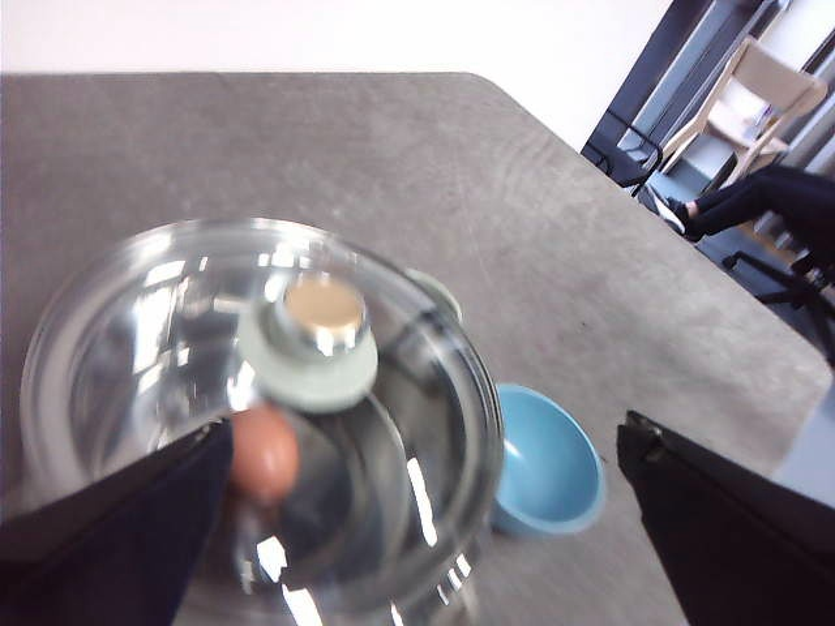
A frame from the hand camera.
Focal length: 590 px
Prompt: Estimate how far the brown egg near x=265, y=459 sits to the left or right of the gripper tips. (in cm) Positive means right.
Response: -8.8

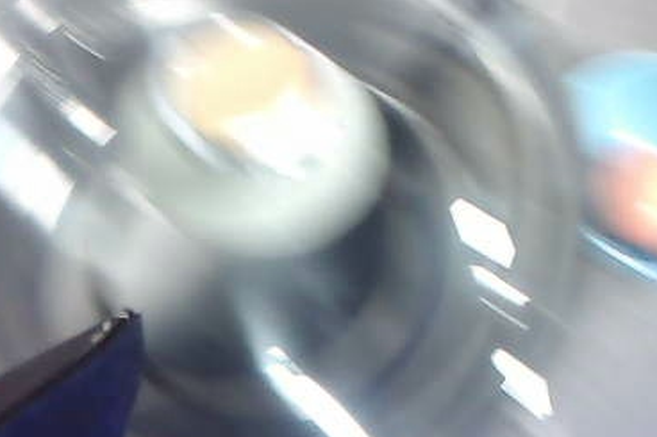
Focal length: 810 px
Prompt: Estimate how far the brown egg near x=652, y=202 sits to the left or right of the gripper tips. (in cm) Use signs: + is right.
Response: +11.7

